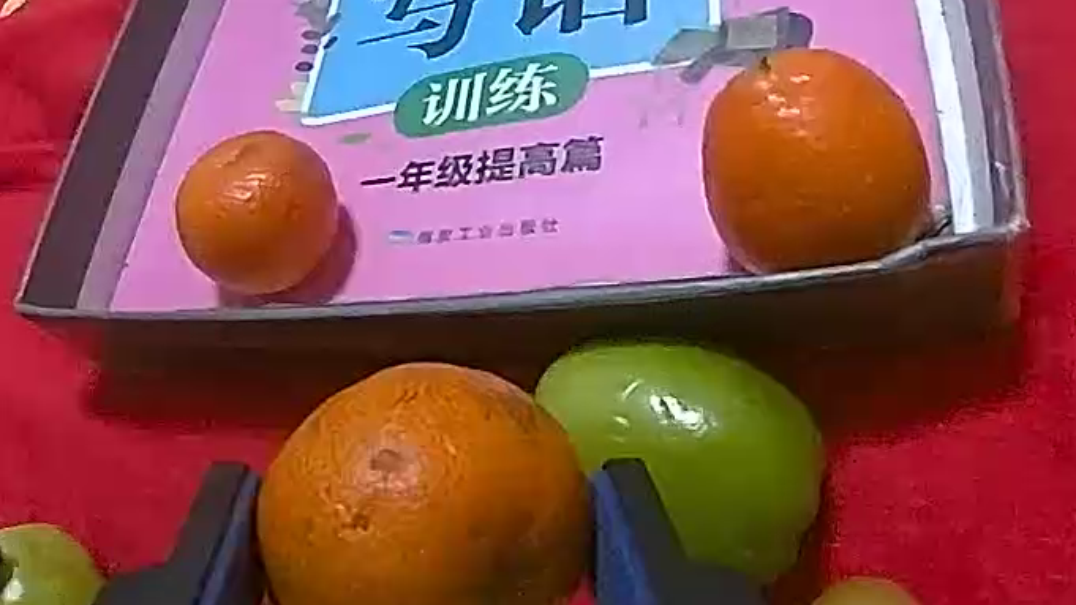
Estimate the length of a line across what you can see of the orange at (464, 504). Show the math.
Real span ≈ 3.9 cm
Opposite edges: (276, 599), (572, 451)
Apparent span = √((572 − 276)² + (599 − 451)²) = 331 px
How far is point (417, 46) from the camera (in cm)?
25.8
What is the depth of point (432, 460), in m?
0.10
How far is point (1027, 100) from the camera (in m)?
0.17
